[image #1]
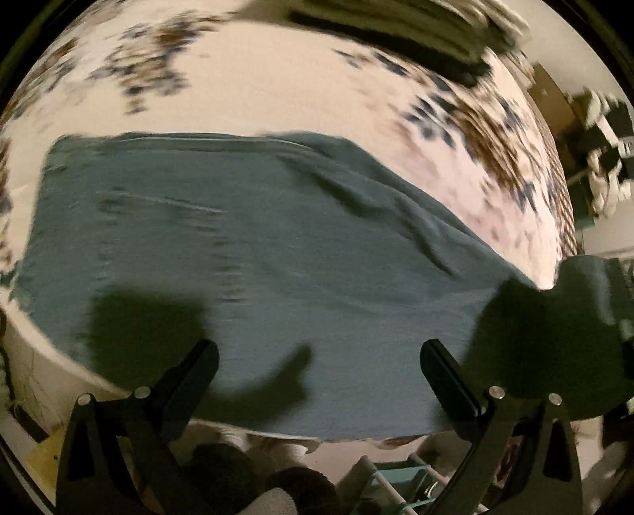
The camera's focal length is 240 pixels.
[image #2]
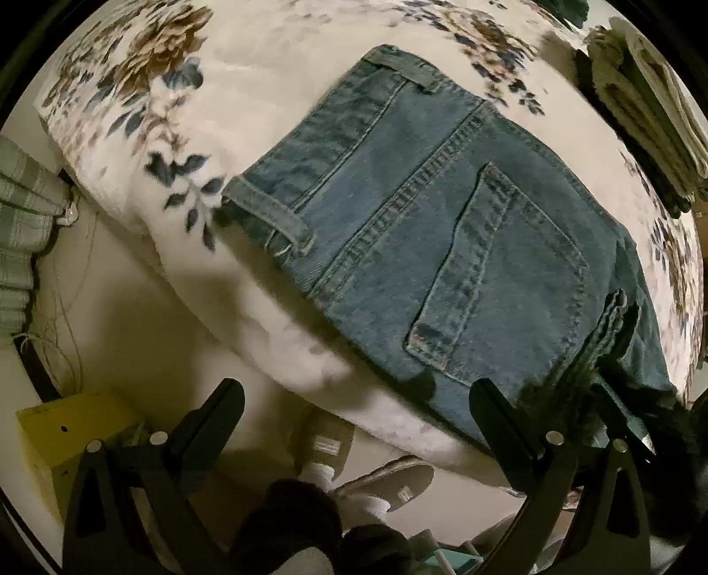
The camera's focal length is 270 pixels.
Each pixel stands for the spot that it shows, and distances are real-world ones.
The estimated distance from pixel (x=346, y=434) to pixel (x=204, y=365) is 340 mm.
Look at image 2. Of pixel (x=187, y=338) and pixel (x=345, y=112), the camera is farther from pixel (x=187, y=338).
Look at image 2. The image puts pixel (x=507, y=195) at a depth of 159 mm.
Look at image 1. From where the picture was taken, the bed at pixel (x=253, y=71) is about 140 mm away.
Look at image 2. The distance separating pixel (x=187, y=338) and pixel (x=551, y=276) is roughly 621 mm.
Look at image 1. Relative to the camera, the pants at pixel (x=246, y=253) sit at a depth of 148 mm.
